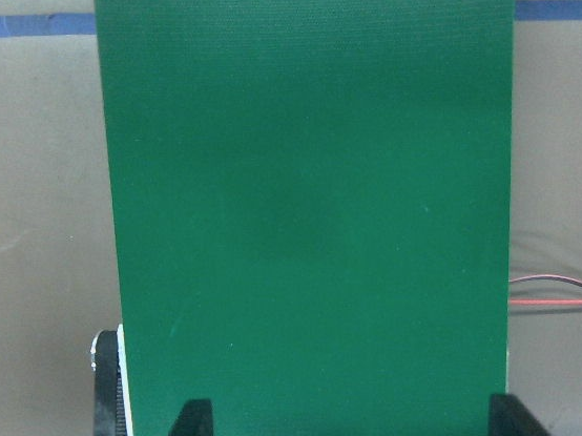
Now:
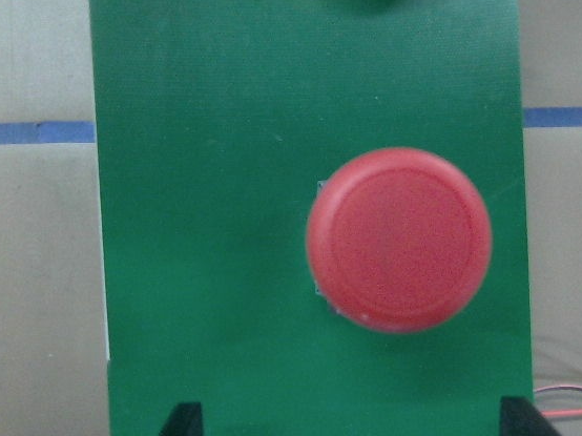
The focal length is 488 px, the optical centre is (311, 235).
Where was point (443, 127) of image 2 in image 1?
[432, 2]
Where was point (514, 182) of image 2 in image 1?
[500, 59]
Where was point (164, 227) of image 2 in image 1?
[162, 99]
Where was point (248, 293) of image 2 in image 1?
[241, 164]
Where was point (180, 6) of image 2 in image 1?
out of view
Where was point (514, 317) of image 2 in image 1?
[492, 193]
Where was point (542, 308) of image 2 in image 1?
[536, 204]
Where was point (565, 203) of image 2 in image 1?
[567, 100]
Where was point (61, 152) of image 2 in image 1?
[73, 44]
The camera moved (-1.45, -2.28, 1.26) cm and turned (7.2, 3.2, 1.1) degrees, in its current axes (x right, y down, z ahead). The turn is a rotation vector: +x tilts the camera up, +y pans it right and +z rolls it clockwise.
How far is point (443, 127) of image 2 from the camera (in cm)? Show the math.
Match in image 1: (432, 2)
Lens distortion: small
Without the rotation = (432, 2) rotated by (-7.2, -3.2, -1.1) degrees = (395, 74)
Shift in y = 74 - 127 = -53 px
Pixels from centre = 74 - 235 = -161 px
Depth = (focal length × move down - pixels from centre × move ahead) / shift = (488 × (-2.28) - (-161) × 1.26) / (-53) = (-1112.64 - (-202.86)) / (-53) = -909.78 / (-53) = 17.2 cm
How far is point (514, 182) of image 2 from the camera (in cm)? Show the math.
Match in image 1: (500, 59)
Lens distortion: small
Without the rotation = (500, 59) rotated by (-7.2, -3.2, -1.1) degrees = (460, 125)
Shift in y = 125 - 182 = -57 px
Pixels from centre = 125 - 235 = -110 px
Depth = (focal length × move down - pixels from centre × move ahead) / shift = (488 × (-2.28) - (-110) × 1.26) / (-57) = (-1112.64 - (-138.6)) / (-57) = -974.04 / (-57) = 17.1 cm
